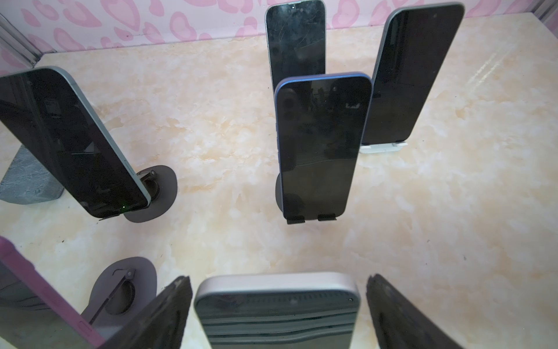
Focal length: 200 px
With the blue phone at x=322, y=104 as the goal, is the required motion of the purple phone at x=47, y=311 to the left or to the right in the image?
Right
To reach where the stand at x=157, y=177 sits, must the purple phone at x=47, y=311 move closer to the camera or farther from the camera?
Farther
What depth direction, closer to the camera or farther from it, takes the stand at x=157, y=177 to the blue phone at x=322, y=104?
Closer
